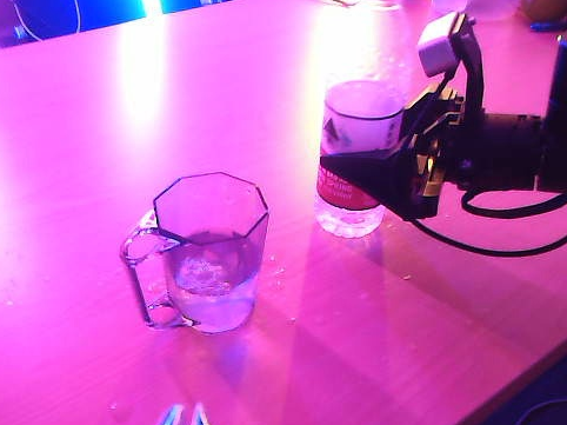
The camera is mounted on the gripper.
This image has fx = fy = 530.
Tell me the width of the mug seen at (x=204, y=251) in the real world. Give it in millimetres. 98 millimetres
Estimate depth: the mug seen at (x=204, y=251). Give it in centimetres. 35.5 centimetres
